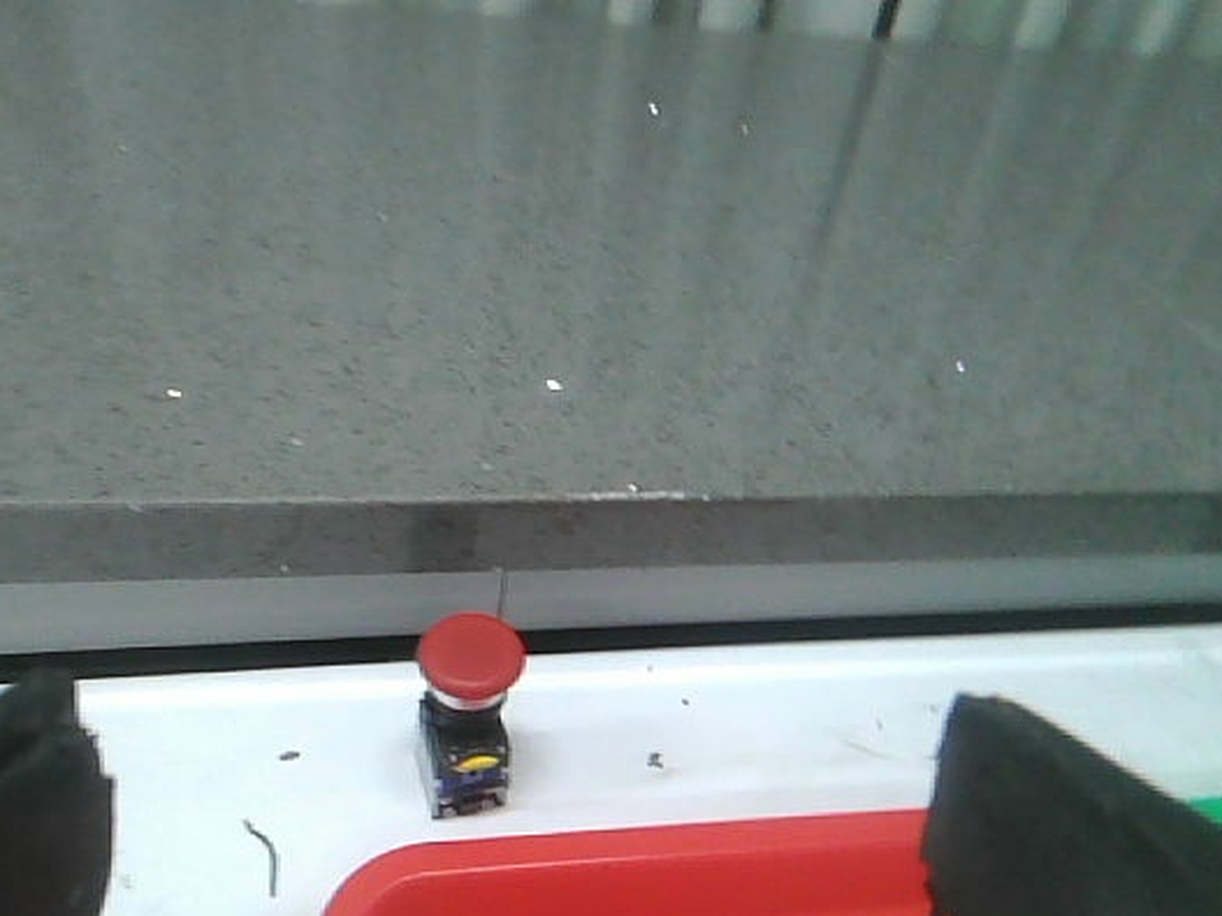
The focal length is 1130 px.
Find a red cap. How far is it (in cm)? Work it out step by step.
Location: (469, 655)
Endpoints: (418, 656), (525, 656)
Size in pixels = 525 - 418 = 107 px
Actual size ≈ 3.8 cm
Distance = focal length · actual size / size in pixels = 1130 · 3.8 / 107 = 40.1 cm
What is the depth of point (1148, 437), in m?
0.519
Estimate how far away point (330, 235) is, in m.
0.598
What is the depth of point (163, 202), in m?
0.608
